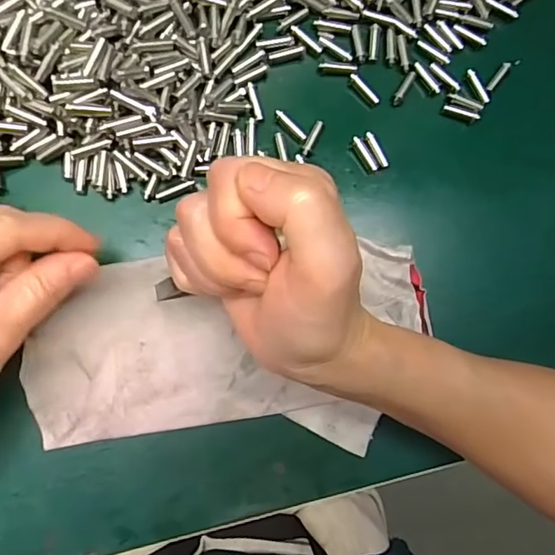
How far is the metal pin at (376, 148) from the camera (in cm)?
28.8
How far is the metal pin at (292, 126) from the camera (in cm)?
28.2
